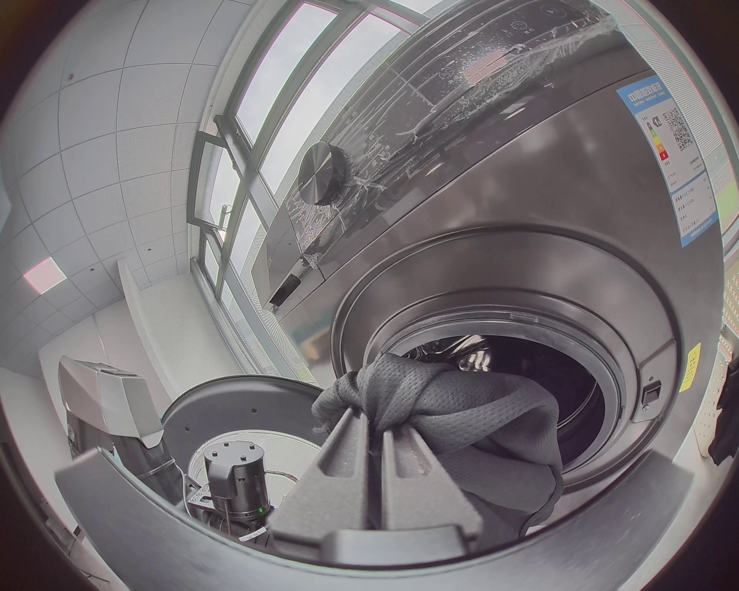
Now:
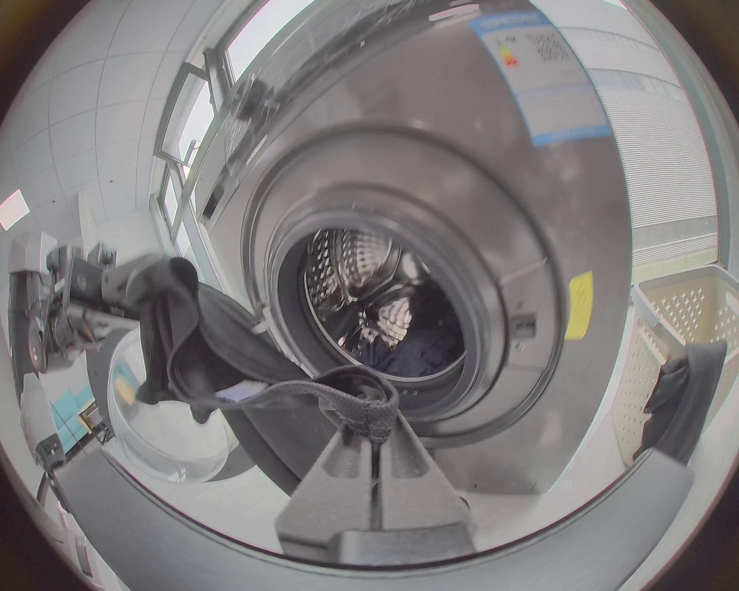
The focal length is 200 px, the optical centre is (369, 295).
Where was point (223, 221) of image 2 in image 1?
[302, 311]
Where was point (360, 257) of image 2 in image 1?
hidden
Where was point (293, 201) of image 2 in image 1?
[411, 300]
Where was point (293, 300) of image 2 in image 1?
hidden
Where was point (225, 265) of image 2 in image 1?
[306, 352]
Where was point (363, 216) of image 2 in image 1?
[521, 324]
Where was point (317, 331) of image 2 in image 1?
hidden
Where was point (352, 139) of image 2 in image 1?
[507, 236]
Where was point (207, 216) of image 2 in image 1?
[276, 303]
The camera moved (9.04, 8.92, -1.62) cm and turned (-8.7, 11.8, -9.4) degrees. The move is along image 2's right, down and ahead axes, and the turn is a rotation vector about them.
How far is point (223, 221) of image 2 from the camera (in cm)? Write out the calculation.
In image 1: (302, 311)
Lens distortion: too large to triangulate
Depth by eye ≈ 28.7 cm
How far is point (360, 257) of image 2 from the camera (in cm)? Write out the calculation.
In image 1: hidden, so can't triangulate
Depth by eye ≈ 54.8 cm
